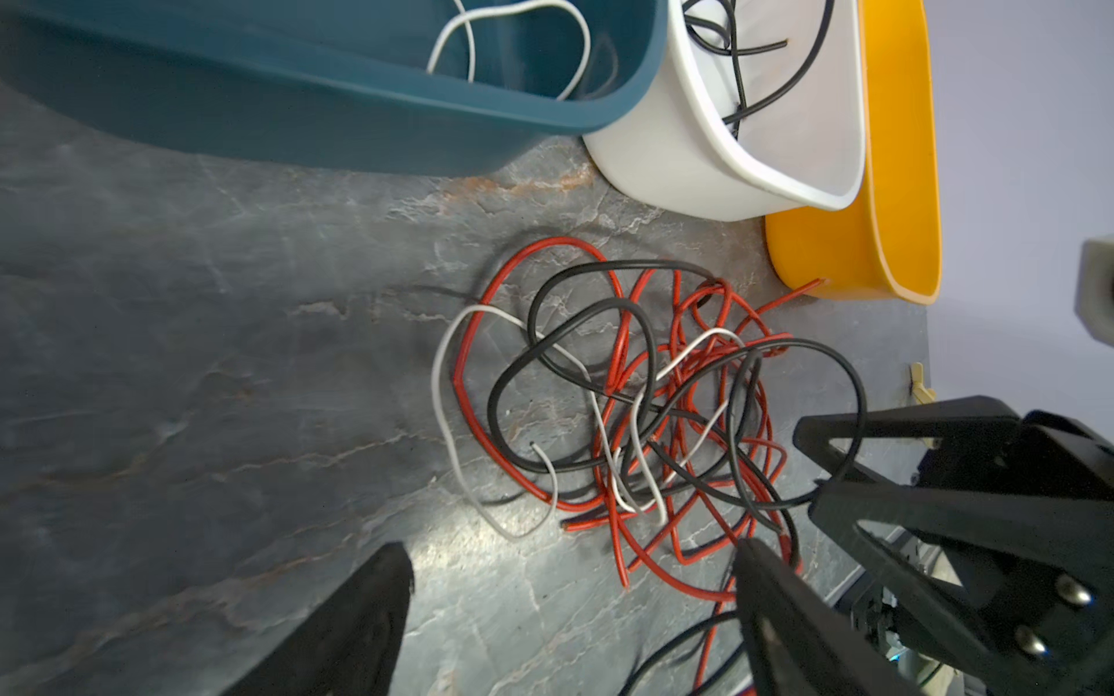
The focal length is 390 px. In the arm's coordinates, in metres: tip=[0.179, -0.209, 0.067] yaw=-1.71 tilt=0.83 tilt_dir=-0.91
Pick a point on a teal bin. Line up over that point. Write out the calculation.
Teal bin: pixel (280, 80)
Going straight down, the gripper lands at: (463, 510)
Offset right in the image ≈ -0.060 m
Offset up in the image ≈ 0.083 m
Image right, in the arm's axes = (cos(yaw), sin(yaw)) = (cos(-1.71), sin(-1.71)) = (-0.139, -0.990)
Image up, in the arm's axes = (-sin(yaw), cos(yaw)) = (0.990, -0.139)
Move = offset right × image right + offset up × image up = -0.060 × (-0.139, -0.990) + 0.083 × (0.990, -0.139) = (0.091, 0.048) m
Target = tip + move = (0.179, -0.209) + (0.091, 0.048) = (0.270, -0.161) m
Length of the move = √(0.091² + 0.048²) = 0.103 m
Lined up before moving (within 0.02 m)? 0.103 ≥ 0.02, so no
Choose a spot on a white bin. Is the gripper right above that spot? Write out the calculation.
White bin: pixel (667, 153)
Going straight down, the gripper lands at: (463, 510)
Offset right in the image ≈ 0.056 m
Offset up in the image ≈ 0.120 m
Image right, in the arm's axes = (cos(yaw), sin(yaw)) = (cos(-1.71), sin(-1.71)) = (-0.139, -0.990)
Image up, in the arm's axes = (-sin(yaw), cos(yaw)) = (0.990, -0.139)
Move = offset right × image right + offset up × image up = 0.056 × (-0.139, -0.990) + 0.120 × (0.990, -0.139) = (0.111, -0.072) m
Target = tip + move = (0.179, -0.209) + (0.111, -0.072) = (0.290, -0.281) m
Length of the move = √(0.111² + (-0.072)²) = 0.132 m
Lined up (within 0.02 m)? 0.132 ≥ 0.02, so no
